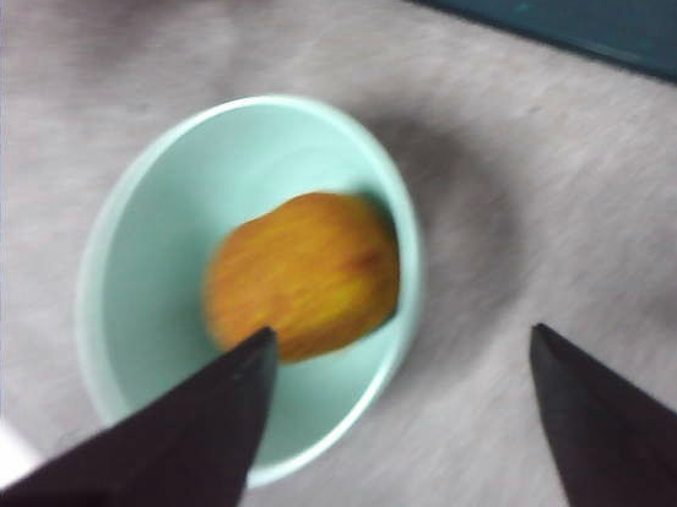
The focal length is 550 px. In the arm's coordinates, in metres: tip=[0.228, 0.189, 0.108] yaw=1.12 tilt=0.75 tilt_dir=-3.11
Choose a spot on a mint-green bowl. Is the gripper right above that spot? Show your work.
Mint-green bowl: pixel (248, 154)
Spot straight below the gripper: (494, 354)
Offset right in the image ≈ -0.084 m
Offset up in the image ≈ 0.074 m
Image right, in the arm's axes = (cos(yaw), sin(yaw)) = (cos(1.12), sin(1.12)) = (0.436, 0.900)
Image up, in the arm's axes = (-sin(yaw), cos(yaw)) = (-0.900, 0.436)
Move = offset right × image right + offset up × image up = -0.084 × (0.436, 0.900) + 0.074 × (-0.900, 0.436) = (-0.103, -0.043) m
Target = tip + move = (0.228, 0.189) + (-0.103, -0.043) = (0.125, 0.146) m
Length of the move = √((-0.103)² + (-0.043)²) = 0.112 m
Lined up (within 0.02 m)? 0.112 ≥ 0.02, so no
